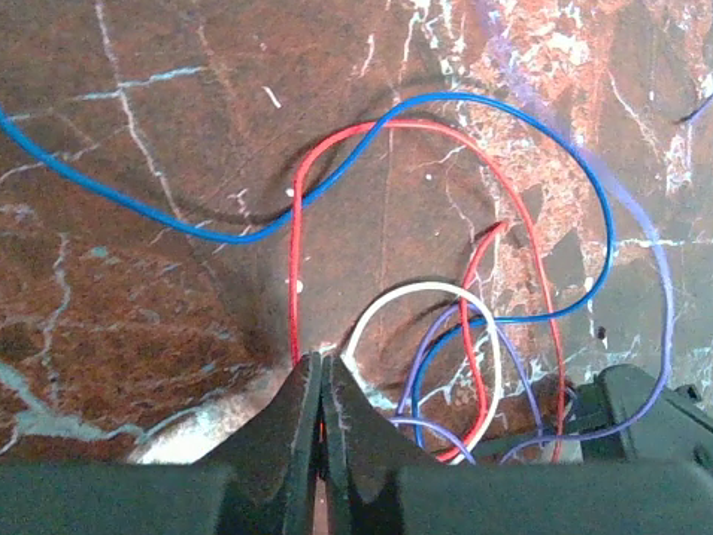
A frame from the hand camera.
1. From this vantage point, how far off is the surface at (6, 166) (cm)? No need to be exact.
11 cm
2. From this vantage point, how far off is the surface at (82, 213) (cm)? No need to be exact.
12 cm
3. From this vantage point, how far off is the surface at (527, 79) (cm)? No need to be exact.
20 cm
